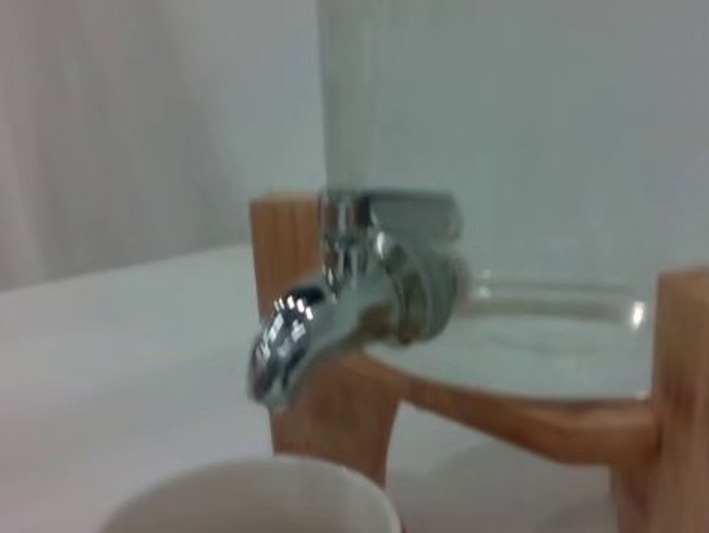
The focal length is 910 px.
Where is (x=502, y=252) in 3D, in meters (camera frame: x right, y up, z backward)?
(0.041, 0.004, -0.255)

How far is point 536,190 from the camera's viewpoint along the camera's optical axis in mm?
247

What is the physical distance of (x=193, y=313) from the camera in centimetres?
64.5

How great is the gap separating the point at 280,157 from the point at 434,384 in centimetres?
50.0

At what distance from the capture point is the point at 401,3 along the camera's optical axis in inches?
9.73

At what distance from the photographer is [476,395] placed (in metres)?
0.269

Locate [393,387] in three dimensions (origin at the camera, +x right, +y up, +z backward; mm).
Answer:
(13, -39, -293)

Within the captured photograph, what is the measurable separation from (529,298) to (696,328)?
4.8cm

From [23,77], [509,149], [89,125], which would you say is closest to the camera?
[509,149]

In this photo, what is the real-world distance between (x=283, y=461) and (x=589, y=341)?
0.313 feet

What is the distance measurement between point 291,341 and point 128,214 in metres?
0.816

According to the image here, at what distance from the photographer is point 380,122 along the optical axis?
26.1 cm

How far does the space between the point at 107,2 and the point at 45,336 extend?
0.456 meters

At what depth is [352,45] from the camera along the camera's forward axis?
26.5cm

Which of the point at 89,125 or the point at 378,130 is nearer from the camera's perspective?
the point at 378,130

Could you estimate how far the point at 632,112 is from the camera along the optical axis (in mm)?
238

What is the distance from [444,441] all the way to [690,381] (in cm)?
23.8

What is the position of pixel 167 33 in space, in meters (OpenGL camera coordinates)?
(-0.171, 0.213, -0.857)

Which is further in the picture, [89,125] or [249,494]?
[89,125]

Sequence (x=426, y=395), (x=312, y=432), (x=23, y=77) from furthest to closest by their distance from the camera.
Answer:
(x=23, y=77)
(x=312, y=432)
(x=426, y=395)

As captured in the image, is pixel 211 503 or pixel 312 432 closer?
pixel 211 503

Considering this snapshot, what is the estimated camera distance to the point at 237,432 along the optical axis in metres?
0.474

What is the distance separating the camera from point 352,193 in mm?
245
